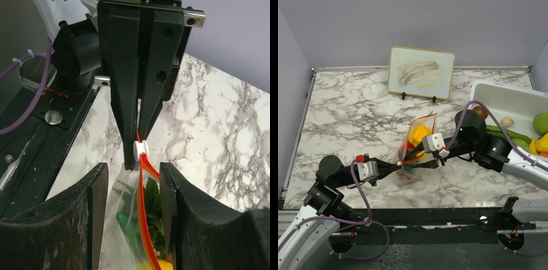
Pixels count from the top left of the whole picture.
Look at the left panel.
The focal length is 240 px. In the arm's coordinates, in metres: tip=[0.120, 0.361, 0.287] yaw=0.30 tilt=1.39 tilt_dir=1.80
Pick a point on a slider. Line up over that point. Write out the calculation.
Slider: at (138, 148)
Where the gripper would land: (82, 229)
Gap right in the picture: about 0.013 m
Gap up in the picture: about 0.029 m
Picture right, in the arm's axes = (cos(yaw), sin(yaw)) = (cos(0.30), sin(0.30)) = (0.955, 0.296)
Picture up, in the arm's axes = (-sin(yaw), cos(yaw)) = (-0.296, 0.955)
Move = gap right * picture right + gap up * picture up = 0.013 * (0.955, 0.296) + 0.029 * (-0.296, 0.955) = (0.004, 0.032) m
Goal = tip + move = (0.120, 0.361) + (0.004, 0.032) = (0.124, 0.393) m
Length of the move = sqrt(0.004^2 + 0.032^2) = 0.032 m
Lined up before moving (within 0.02 m)? 0.032 >= 0.02, so no
